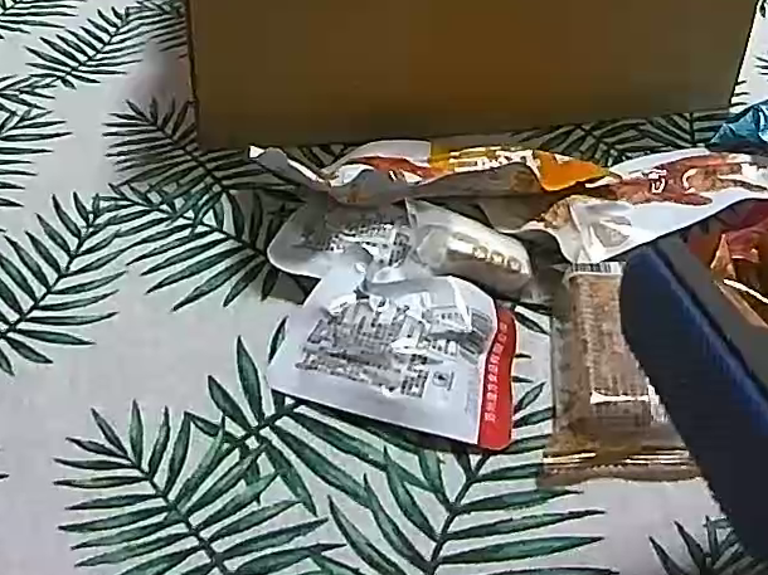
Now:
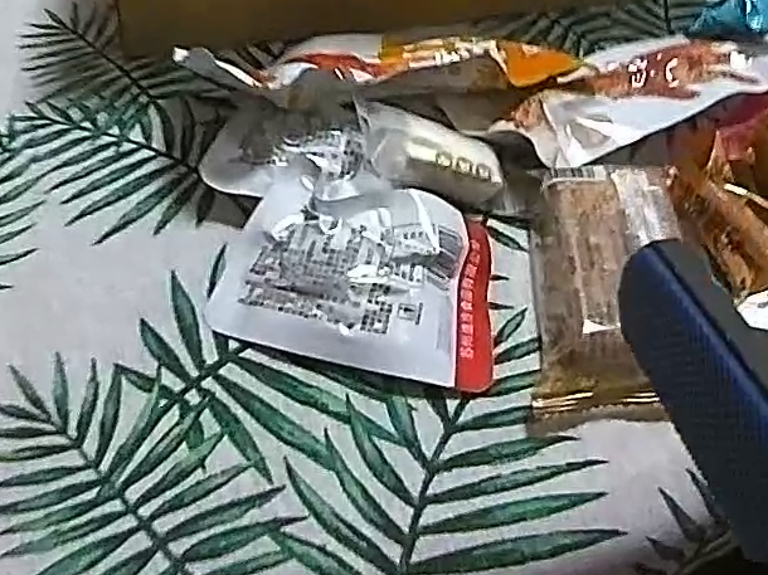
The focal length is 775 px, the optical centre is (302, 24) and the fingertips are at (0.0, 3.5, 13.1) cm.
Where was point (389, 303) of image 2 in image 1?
[426, 371]
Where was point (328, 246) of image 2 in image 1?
[376, 321]
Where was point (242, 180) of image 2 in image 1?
[303, 263]
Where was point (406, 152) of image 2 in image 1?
[447, 246]
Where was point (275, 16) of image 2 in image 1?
[336, 120]
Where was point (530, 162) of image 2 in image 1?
[556, 258]
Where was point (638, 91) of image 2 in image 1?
[657, 197]
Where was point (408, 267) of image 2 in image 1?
[444, 342]
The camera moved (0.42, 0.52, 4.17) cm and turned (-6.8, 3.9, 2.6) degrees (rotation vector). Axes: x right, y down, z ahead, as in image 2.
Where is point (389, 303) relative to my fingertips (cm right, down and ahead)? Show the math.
In image 1: (426, 371)
Lens distortion: too large to triangulate
Depth by eye ≈ 21.4 cm
Right of the camera ≈ 2.5 cm
Down from the camera ≈ 8.1 cm
From the fingertips = (right, down, depth) − fingertips = (2.5, 8.1, 21.4) − (0.0, 3.5, 13.1) = (2.5, 4.6, 8.3) cm
Between the fingers? no
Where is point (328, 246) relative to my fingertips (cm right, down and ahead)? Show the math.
In image 1: (376, 321)
Lens distortion: too large to triangulate
Depth by eye ≈ 22.5 cm
Right of the camera ≈ 0.8 cm
Down from the camera ≈ 6.6 cm
From the fingertips = (right, down, depth) − fingertips = (0.8, 6.6, 22.5) − (0.0, 3.5, 13.1) = (0.8, 3.1, 9.4) cm
Between the fingers? no
